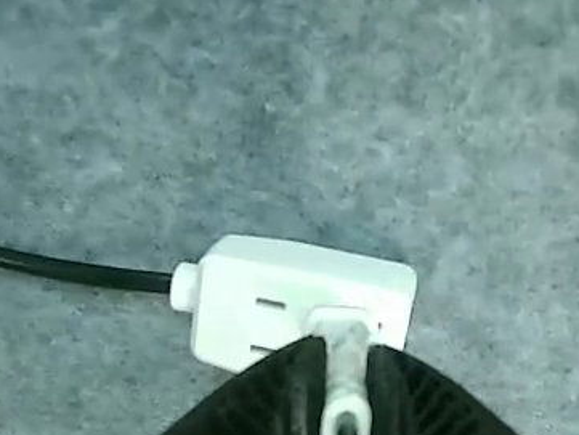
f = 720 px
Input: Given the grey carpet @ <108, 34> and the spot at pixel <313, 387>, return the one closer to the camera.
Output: Weighing the grey carpet @ <108, 34> against the spot at pixel <313, 387> for camera distance, the nearer is the spot at pixel <313, 387>.
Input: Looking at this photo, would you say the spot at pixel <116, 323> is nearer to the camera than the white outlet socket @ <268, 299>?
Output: no
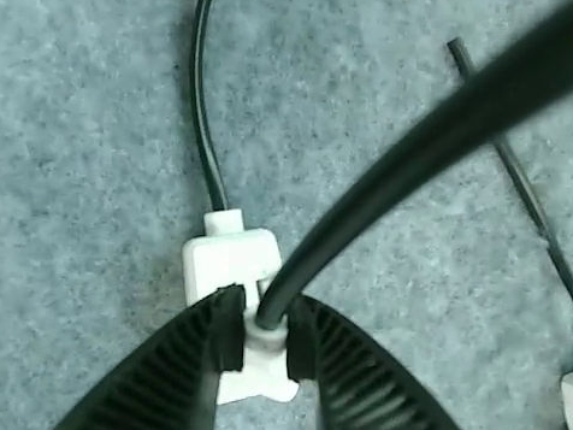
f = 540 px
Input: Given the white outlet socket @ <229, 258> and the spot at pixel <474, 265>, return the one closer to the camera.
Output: Weighing the white outlet socket @ <229, 258> against the spot at pixel <474, 265> for camera distance, the nearer is the white outlet socket @ <229, 258>.
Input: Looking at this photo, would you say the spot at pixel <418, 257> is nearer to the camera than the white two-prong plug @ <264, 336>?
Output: no
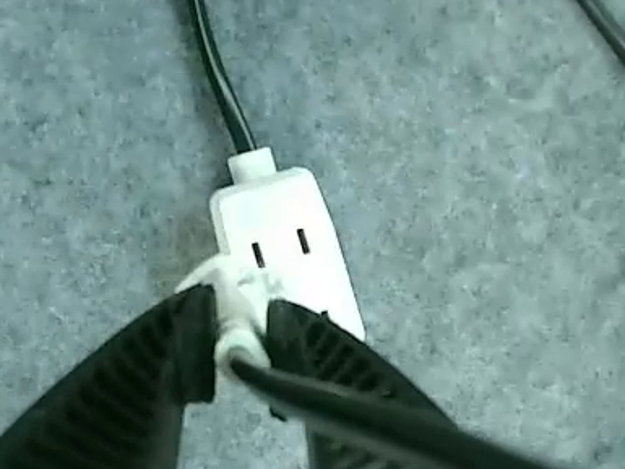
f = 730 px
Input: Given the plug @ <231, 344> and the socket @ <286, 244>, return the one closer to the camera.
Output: Weighing the plug @ <231, 344> against the socket @ <286, 244> for camera distance, the nearer is the plug.
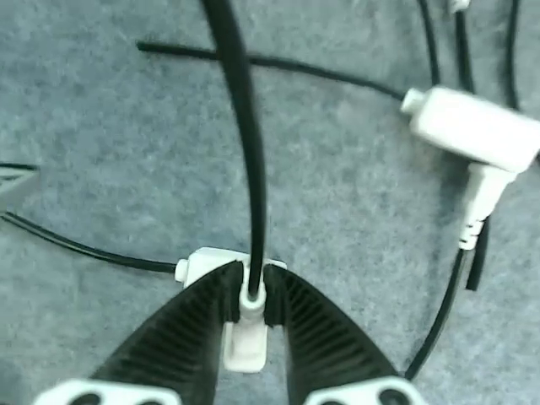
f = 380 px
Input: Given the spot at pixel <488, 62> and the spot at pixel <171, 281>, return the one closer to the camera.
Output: Weighing the spot at pixel <488, 62> against the spot at pixel <171, 281> for camera distance, the nearer is the spot at pixel <488, 62>.
